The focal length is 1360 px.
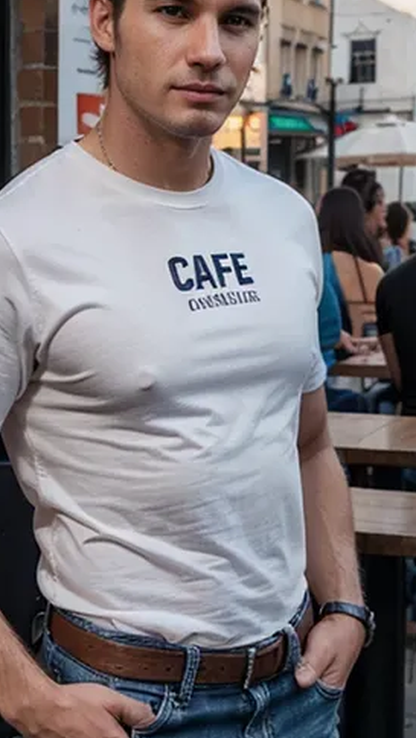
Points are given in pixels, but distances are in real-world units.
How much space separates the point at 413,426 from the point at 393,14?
45620mm

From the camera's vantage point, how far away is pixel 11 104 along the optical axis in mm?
4197

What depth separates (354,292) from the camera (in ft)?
23.8

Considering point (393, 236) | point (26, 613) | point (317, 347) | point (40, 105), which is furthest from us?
point (393, 236)

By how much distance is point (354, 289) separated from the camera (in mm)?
7272

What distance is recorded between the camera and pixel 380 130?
1654 cm

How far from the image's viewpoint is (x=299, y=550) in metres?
1.78

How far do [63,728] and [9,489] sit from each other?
73.3 inches

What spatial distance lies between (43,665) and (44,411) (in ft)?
1.07

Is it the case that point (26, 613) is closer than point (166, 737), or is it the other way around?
point (166, 737)

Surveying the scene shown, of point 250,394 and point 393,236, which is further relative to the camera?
point 393,236

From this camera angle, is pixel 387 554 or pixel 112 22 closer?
pixel 112 22

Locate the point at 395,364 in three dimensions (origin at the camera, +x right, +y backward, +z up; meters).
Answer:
(0.79, -5.74, 0.02)

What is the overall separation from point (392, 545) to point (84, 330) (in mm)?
1491

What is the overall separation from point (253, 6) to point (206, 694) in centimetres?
84

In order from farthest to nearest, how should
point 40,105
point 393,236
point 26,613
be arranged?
point 393,236 → point 40,105 → point 26,613

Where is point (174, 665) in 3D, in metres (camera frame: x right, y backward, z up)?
(-0.04, -1.60, -0.35)

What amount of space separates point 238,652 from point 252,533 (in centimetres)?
14

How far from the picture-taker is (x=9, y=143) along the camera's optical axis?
4.21 m

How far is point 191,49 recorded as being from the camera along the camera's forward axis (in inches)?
63.4

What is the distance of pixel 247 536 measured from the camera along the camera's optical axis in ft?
5.42

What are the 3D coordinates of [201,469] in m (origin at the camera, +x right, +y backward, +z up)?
(-0.01, -1.60, -0.12)

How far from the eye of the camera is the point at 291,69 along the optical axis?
37797 mm
